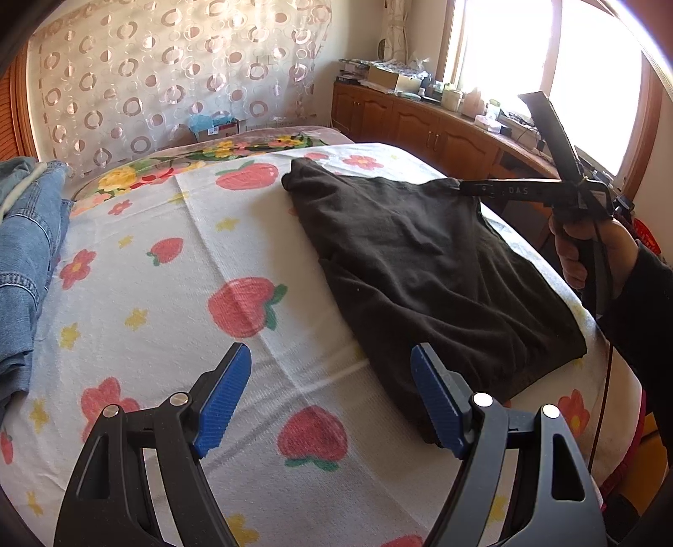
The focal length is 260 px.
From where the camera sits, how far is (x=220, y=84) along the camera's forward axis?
131.5 centimetres

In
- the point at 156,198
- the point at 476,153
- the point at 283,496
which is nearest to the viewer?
the point at 283,496

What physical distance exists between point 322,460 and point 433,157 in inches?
61.98

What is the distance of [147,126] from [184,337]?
1.959 meters

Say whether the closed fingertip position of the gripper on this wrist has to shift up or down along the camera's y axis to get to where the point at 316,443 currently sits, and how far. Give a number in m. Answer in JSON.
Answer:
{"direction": "down", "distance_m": 0.046}

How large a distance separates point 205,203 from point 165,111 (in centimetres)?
179.7

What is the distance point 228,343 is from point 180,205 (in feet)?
0.598

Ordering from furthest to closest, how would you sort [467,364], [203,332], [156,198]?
[156,198] → [203,332] → [467,364]

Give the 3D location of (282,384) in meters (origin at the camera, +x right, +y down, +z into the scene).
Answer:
(-0.027, 0.056, 0.136)

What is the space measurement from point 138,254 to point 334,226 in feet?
0.586

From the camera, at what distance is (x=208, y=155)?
935mm

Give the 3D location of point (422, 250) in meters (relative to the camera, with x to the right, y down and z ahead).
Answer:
(0.077, -0.028, 0.204)

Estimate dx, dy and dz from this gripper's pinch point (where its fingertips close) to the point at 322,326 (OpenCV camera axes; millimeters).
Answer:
(-4, -8, 34)

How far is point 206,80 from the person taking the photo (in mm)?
1239

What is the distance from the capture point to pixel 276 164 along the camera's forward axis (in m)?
0.313

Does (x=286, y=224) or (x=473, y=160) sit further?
(x=473, y=160)

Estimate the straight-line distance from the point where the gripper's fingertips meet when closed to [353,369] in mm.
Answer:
26

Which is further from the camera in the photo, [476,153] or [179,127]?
[179,127]

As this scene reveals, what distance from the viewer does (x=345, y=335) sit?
0.161m

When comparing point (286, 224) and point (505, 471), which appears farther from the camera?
point (286, 224)

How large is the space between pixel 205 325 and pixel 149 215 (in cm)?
17.1

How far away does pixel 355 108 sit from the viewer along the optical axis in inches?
64.75

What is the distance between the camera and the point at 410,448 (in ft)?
0.380

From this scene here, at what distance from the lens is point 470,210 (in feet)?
0.850

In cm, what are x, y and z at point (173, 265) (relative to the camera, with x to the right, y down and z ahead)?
(-12.7, -1.5, 18.5)

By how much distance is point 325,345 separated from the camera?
0.511 feet

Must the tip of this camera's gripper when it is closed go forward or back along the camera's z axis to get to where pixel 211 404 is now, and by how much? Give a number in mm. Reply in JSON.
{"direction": "back", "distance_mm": 60}
